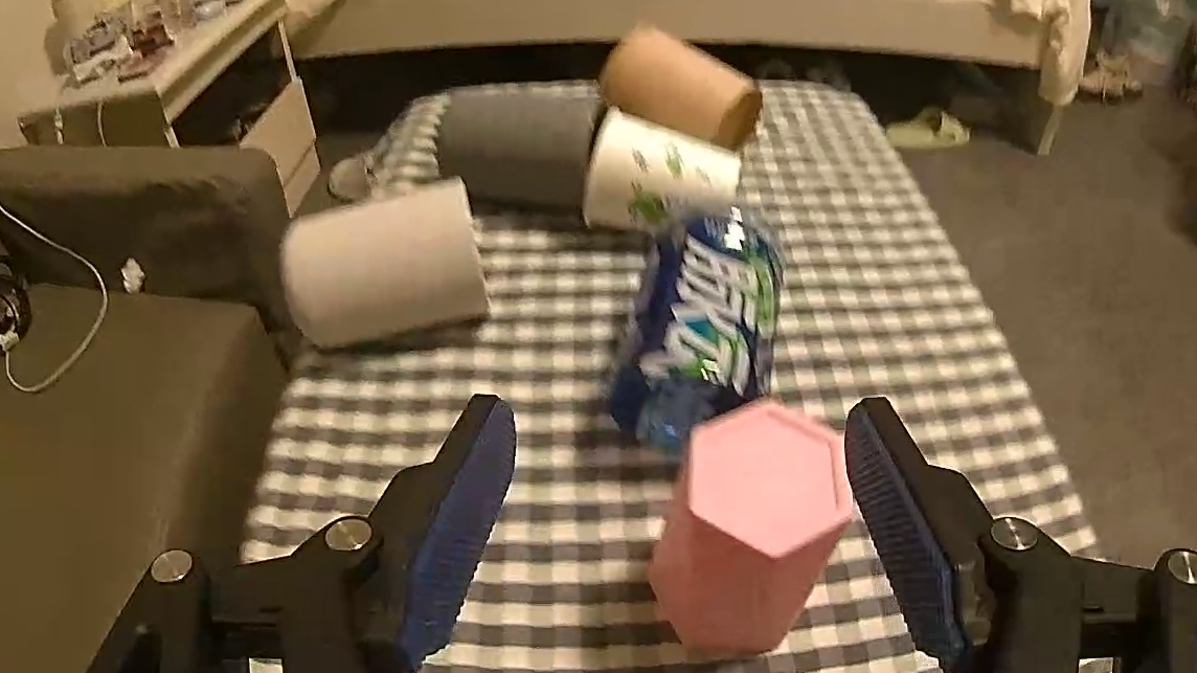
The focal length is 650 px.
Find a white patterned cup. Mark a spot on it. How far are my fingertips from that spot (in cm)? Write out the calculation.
Where the fingertips would meet: pixel (677, 412), depth: about 13.1 cm
White patterned cup: pixel (660, 172), depth: about 35.5 cm
Ahead = object depth - fingertip depth = 35.5 - 13.1 = 22.4 cm
Right of the fingertips: about -0.9 cm
Down from the fingertips: about -7.5 cm
Distance = sqrt(ahead^2 + right^2 + down^2) = sqrt(22.4^2 + (-0.9)^2 + (-7.5)^2) = 23.6 cm
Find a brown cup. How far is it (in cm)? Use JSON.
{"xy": [681, 88], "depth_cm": 40.1}
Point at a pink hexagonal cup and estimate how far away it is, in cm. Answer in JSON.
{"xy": [751, 531], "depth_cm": 16.1}
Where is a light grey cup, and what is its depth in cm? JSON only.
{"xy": [384, 263], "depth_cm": 28.3}
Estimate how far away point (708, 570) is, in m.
0.17
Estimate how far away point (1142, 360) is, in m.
0.97
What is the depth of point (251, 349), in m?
0.59
